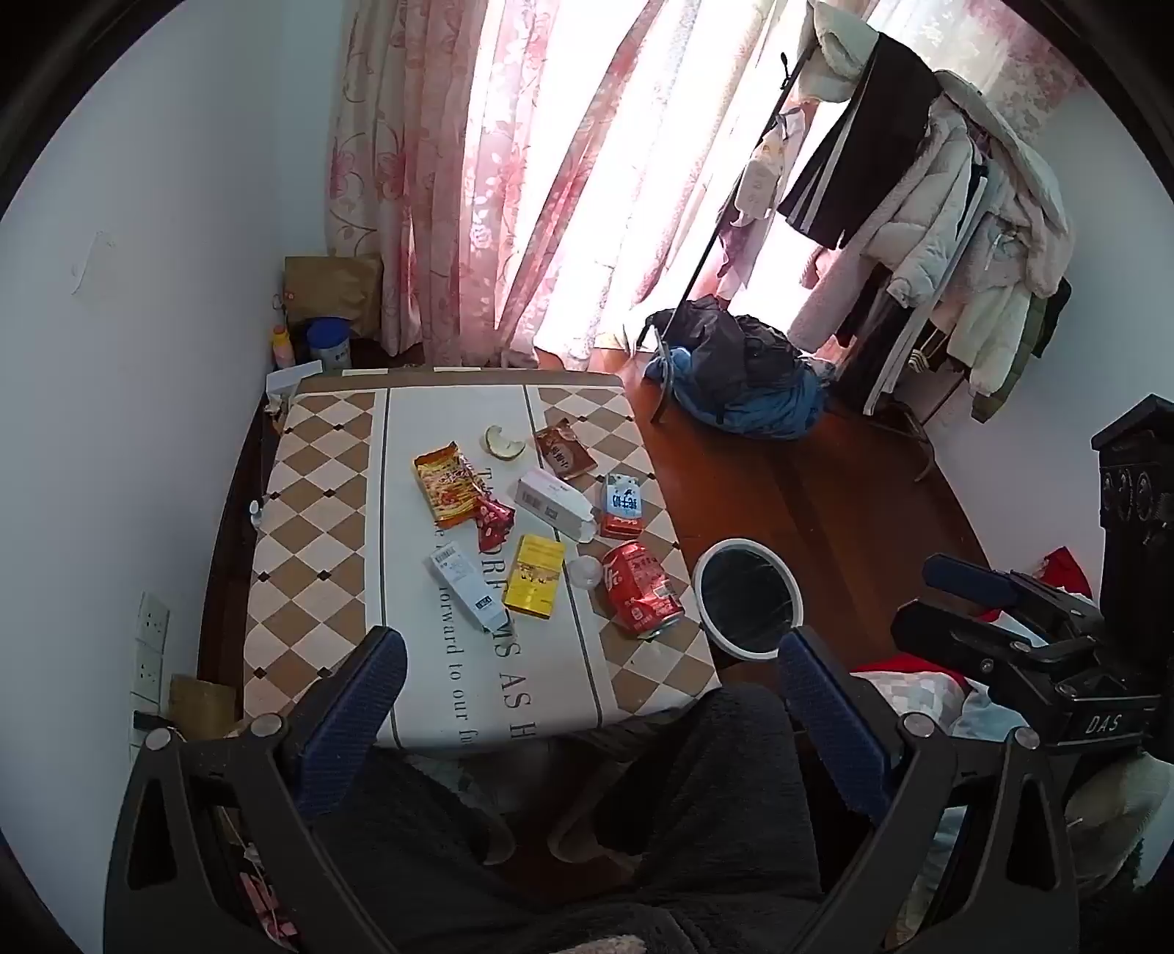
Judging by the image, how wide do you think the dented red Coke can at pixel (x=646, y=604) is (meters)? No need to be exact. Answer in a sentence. The estimated width of the dented red Coke can at pixel (x=646, y=604) is 0.07 m.
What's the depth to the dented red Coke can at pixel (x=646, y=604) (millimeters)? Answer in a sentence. Seen from the camera, the dented red Coke can at pixel (x=646, y=604) lies at a depth of 481 mm.
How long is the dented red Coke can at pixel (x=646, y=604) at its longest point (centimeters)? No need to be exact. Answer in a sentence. The longest side of the dented red Coke can at pixel (x=646, y=604) is approximately 11 cm.
